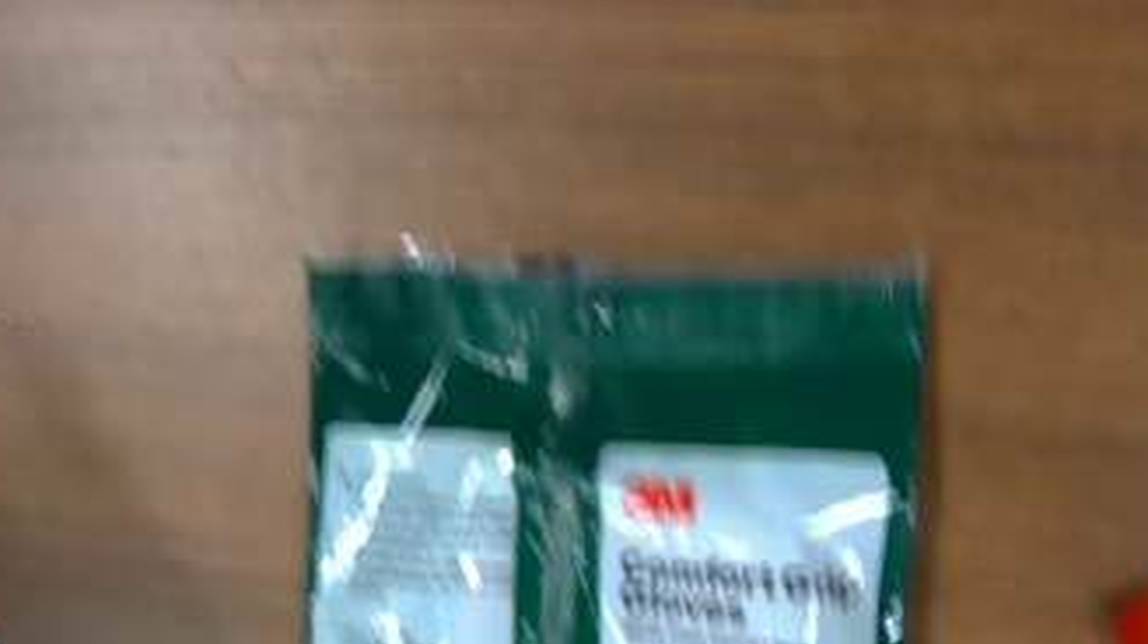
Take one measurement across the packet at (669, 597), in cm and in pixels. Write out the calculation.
Physical span ≈ 13.5 cm
Opposite edges: (313, 594), (904, 600)
Span in pixels = √((904 − 313)² + (600 − 594)²) = 591 px
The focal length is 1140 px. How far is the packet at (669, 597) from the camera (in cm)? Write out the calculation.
Distance = focal length × physical span ÷ span in pixels = 1140 × 13.5 ÷ 591 = 26.0 cm
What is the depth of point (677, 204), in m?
0.25
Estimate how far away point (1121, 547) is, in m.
0.23
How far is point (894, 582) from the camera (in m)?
0.23
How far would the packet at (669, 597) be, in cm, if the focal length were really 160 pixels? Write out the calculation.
Distance = focal length × physical span ÷ span in pixels = 160 × 13.5 ÷ 591 = 3.7 cm
